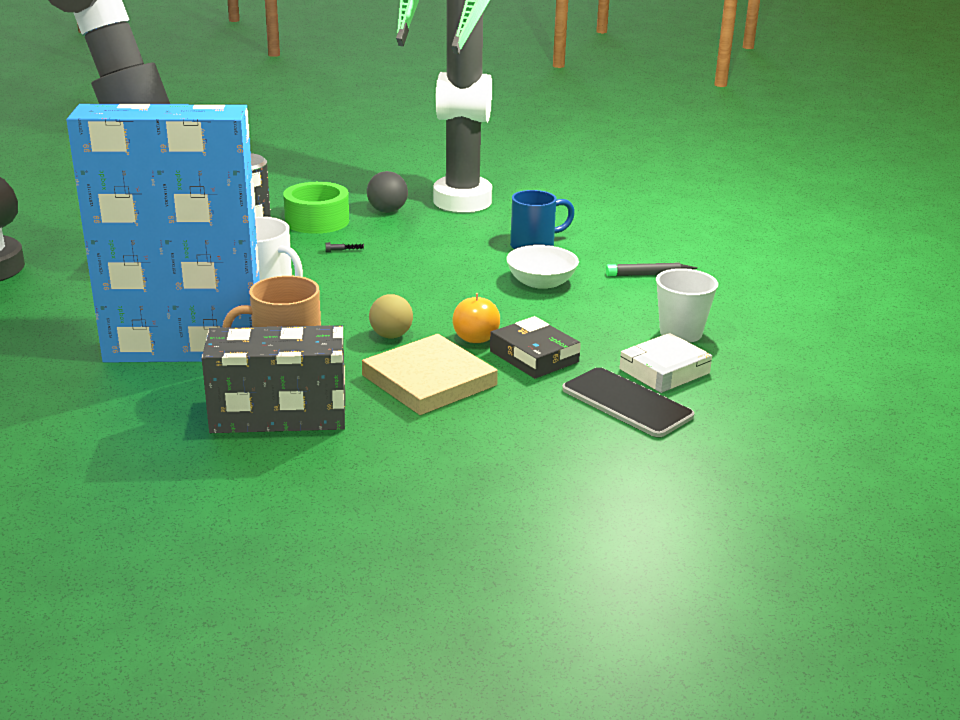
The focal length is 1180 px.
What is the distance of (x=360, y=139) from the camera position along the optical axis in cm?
224.2

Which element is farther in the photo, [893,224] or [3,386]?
[893,224]

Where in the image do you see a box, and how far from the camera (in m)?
(274, 378), 1.289 m

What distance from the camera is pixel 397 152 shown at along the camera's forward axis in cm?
218.0

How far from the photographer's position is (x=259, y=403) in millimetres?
1302

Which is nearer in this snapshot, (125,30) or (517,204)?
(125,30)

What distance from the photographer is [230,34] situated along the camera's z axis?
2.951m

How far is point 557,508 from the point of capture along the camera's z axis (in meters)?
1.205

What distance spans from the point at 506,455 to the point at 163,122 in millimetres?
533

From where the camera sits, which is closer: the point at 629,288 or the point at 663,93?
the point at 629,288

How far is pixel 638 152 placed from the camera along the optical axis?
7.255 ft

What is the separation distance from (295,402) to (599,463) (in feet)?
1.123

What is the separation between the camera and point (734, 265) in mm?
1758

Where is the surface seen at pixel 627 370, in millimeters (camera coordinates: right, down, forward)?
(183, 13, 1456)

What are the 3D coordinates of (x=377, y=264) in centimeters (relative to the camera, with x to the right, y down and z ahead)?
(-15.1, -14.1, 173.2)

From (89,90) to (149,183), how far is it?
128.2 cm

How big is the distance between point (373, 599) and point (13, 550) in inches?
13.96

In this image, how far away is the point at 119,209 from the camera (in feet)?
4.459
